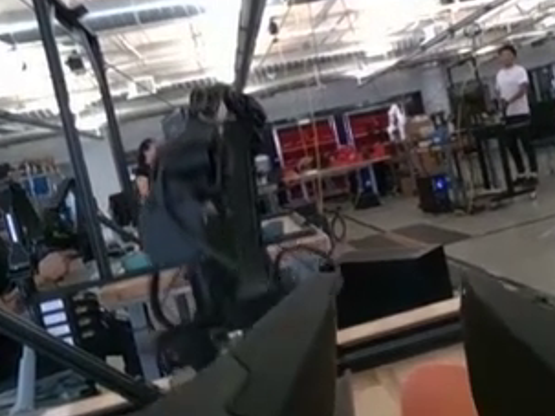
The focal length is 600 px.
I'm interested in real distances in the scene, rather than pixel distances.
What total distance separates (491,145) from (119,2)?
3762 mm

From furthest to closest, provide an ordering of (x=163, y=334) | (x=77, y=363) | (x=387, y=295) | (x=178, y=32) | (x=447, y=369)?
(x=178, y=32) > (x=387, y=295) > (x=77, y=363) > (x=163, y=334) > (x=447, y=369)

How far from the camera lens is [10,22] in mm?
5084

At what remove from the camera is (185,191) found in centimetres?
60.2

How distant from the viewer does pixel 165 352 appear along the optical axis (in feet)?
1.997

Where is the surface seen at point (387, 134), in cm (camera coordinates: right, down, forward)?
(114.1, -75.5, 595.0)

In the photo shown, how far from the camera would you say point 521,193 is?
231.43 inches

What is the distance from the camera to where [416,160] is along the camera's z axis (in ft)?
19.475

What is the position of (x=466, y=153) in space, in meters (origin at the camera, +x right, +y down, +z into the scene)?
(1.952, -0.568, 5.865)

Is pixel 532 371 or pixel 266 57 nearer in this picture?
pixel 532 371

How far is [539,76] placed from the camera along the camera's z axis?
5601 millimetres

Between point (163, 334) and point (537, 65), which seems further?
point (537, 65)

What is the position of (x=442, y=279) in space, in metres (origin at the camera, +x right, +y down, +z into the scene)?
(0.780, 0.336, 2.704)

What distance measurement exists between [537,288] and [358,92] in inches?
120.24

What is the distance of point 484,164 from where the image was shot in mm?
5848

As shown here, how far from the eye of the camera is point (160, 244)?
59.1 centimetres

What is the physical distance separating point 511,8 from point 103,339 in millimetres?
5115

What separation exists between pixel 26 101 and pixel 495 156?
447.5cm

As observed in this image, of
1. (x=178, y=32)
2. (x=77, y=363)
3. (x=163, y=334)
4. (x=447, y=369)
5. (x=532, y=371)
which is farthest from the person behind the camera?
(x=178, y=32)

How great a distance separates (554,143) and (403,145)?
1.538 metres

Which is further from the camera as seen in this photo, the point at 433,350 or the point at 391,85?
the point at 391,85

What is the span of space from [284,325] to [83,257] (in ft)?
7.656

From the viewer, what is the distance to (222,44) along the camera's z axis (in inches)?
216.22
